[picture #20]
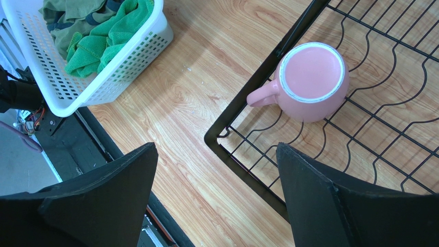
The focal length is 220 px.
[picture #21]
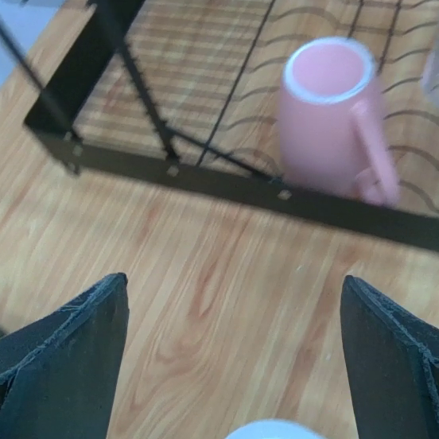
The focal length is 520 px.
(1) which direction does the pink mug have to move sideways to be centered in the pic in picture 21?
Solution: left
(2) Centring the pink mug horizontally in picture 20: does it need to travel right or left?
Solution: left
